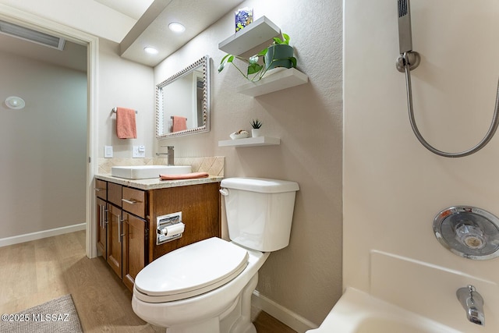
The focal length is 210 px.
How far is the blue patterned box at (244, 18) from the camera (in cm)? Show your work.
Edges: (242, 8), (242, 29)
Physical size ≈ 12.7 cm
Size in pixels = 29 - 8 = 21 px
Distance = focal length × physical size / size in pixels = 210 × 12.7 / 21 = 127.0 cm
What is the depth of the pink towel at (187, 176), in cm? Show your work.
Edges: (159, 178), (209, 174)
Physical size ≈ 31.2 cm
Size in pixels = √((209 - 159)² + (178 - 174)²) = 50 px
Distance = focal length × physical size / size in pixels = 210 × 31.2 / 50 = 131.0 cm
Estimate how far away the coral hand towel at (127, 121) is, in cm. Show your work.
Edges: (126, 108), (126, 138)
Physical size ≈ 30.9 cm
Size in pixels = 138 - 108 = 30 px
Distance = focal length × physical size / size in pixels = 210 × 30.9 / 30 = 216.3 cm
